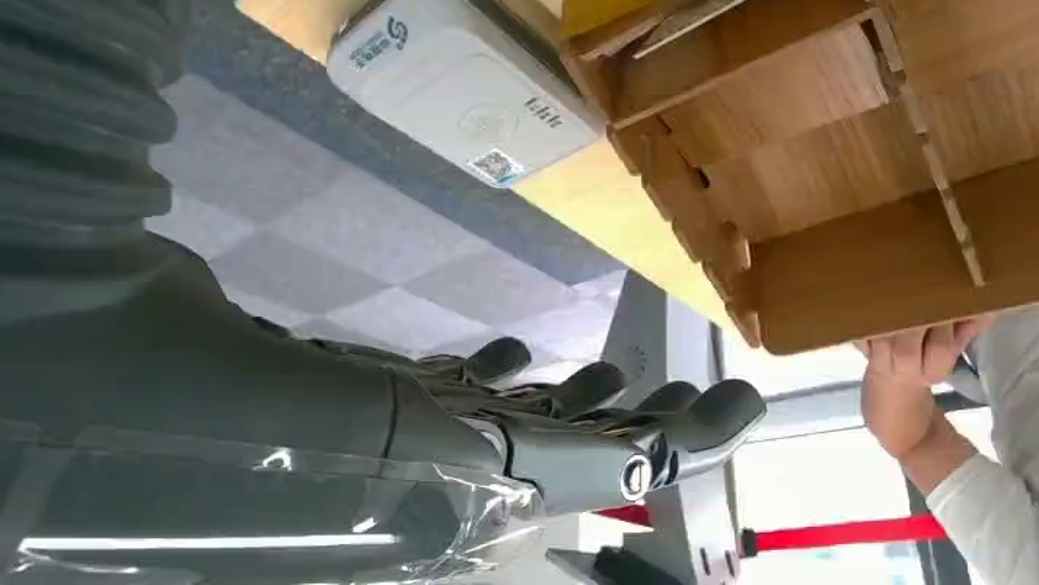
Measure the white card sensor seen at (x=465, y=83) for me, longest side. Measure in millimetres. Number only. 120
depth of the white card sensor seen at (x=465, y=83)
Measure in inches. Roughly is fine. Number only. 12
